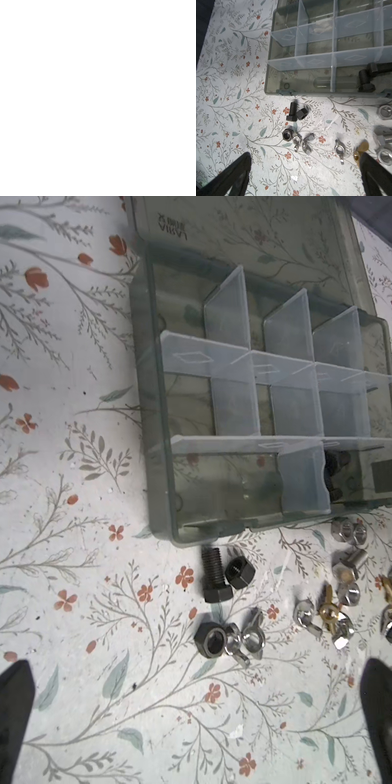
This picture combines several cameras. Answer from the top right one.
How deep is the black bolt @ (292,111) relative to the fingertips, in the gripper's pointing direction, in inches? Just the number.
5.7
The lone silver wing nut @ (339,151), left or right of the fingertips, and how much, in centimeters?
right by 6.8
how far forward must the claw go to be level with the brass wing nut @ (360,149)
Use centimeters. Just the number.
7.2
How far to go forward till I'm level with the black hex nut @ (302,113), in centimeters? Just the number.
12.9
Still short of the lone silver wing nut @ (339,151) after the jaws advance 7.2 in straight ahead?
nope
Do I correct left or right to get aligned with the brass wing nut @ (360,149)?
right
